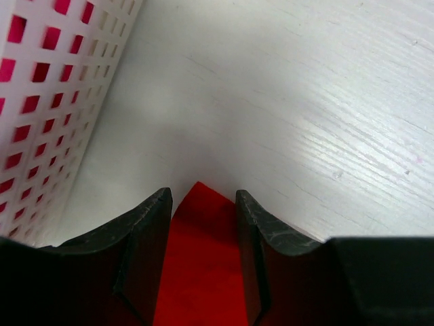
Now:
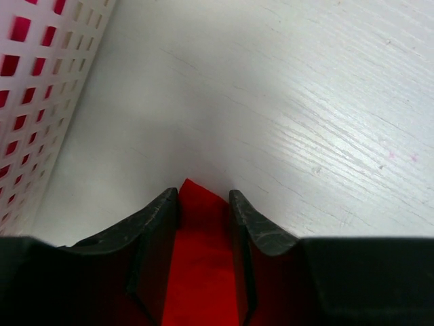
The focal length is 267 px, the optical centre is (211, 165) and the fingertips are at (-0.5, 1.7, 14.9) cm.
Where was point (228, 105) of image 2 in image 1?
[247, 109]
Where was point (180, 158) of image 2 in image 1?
[195, 161]
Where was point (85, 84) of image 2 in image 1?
[108, 90]
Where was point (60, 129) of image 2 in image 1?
[85, 133]
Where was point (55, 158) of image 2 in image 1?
[80, 161]
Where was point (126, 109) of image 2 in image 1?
[146, 113]
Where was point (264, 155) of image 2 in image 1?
[283, 159]
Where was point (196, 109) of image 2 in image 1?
[215, 113]
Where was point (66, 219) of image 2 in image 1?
[88, 219]
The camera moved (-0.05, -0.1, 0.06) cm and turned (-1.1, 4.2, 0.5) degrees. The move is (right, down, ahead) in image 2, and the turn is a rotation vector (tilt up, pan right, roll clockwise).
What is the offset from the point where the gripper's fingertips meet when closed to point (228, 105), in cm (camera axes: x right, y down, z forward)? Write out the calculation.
In image 1: (247, 109)
Lens distortion: small
With the camera's turn undone = (247, 109) rotated by (1.1, -4.2, -0.5) degrees = (227, 104)
Disparity in x = 227 - 228 = -1 px, too small to triangulate
Depth by eye ≈ 13.9 cm
Right of the camera = (x - centre x) * depth / focal length = (228 - 211) * 13.9 / 267 = 0.9 cm
Down from the camera = (y - centre y) * depth / focal length = (105 - 165) * 13.9 / 267 = -3.1 cm
From the fingertips = (right, down, depth) - fingertips = (0.9, -3.1, 13.9) - (-0.5, 1.7, 14.9) = (1.4, -4.8, -1.0) cm
Would the fingertips close on that exact spot? no
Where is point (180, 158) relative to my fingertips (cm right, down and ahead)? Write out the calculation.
In image 1: (195, 161)
Lens distortion: small
With the camera's turn undone = (195, 161) rotated by (1.1, -4.2, -0.5) degrees = (175, 156)
Disparity in x = 175 - 180 = -5 px, too small to triangulate
Depth by eye ≈ 15.0 cm
Right of the camera = (x - centre x) * depth / focal length = (180 - 211) * 15.0 / 267 = -1.7 cm
Down from the camera = (y - centre y) * depth / focal length = (158 - 165) * 15.0 / 267 = -0.4 cm
From the fingertips = (right, down, depth) - fingertips = (-1.7, -0.4, 15.0) - (-0.5, 1.7, 14.9) = (-1.2, -2.1, 0.1) cm
Would the fingertips close on that exact spot? no
